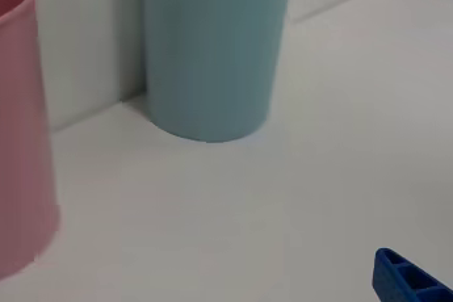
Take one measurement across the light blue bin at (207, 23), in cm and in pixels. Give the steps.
True size: about 14.4 cm
Opposite edges: (145, 23), (282, 23)
Apparent size = 282 - 145 = 137 px
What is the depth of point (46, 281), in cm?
42.7
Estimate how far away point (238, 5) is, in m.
0.489
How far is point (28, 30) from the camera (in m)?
0.348
